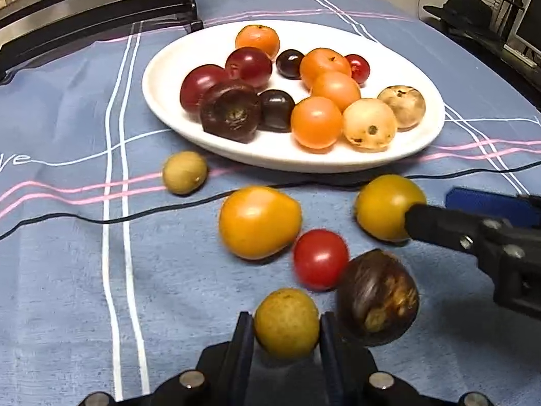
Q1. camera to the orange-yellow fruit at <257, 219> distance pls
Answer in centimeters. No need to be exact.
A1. About 15 centimeters

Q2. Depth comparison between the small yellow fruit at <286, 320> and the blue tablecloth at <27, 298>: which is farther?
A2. The blue tablecloth

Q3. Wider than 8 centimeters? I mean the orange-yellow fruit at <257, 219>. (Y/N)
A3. N

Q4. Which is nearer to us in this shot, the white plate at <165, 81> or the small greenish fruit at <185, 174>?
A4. The small greenish fruit

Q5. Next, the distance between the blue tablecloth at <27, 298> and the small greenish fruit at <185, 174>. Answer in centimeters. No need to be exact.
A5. About 12 centimeters

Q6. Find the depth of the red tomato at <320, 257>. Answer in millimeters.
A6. About 148 millimeters

